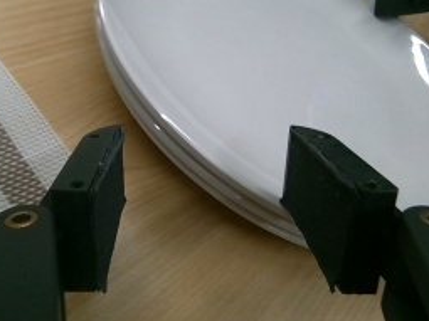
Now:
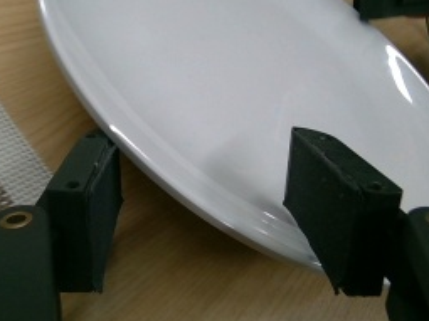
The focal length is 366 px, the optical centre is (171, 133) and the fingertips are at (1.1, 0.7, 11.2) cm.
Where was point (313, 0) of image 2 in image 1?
out of view
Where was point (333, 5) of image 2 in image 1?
[359, 2]
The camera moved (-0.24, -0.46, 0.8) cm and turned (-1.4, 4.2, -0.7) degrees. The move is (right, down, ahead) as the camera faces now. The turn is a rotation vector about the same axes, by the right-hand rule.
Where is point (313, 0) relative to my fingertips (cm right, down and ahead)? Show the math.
Same point in image 1: out of view, so can't triangulate
Depth by eye ~ 21.9 cm
Right of the camera = (x - centre x) * depth / focal length = (313 - 171) * 21.9 / 366 = 8.5 cm
Down from the camera = (y - centre y) * depth / focal length = (0 - 133) * 21.9 / 366 = -8.0 cm
Offset = (right, down, depth) - fingertips = (8.5, -8.0, 21.9) - (1.1, 0.7, 11.2) = (7.4, -8.7, 10.7) cm
Between the fingers? no
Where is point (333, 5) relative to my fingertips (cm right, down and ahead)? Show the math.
Same point in image 1: (359, 2)
Lens distortion: small
Without the rotation = (359, 2) rotated by (1.4, -4.2, 0.7) degrees = (329, -1)
Parallax in y = -1 - 5 = -6 px, too small to triangulate
Depth by eye ~ 22.0 cm
Right of the camera ~ 9.9 cm
Down from the camera ~ -7.8 cm
Offset = (right, down, depth) - fingertips = (9.9, -7.8, 22.0) - (1.1, 0.7, 11.2) = (8.8, -8.5, 10.8) cm
Between the fingers? no
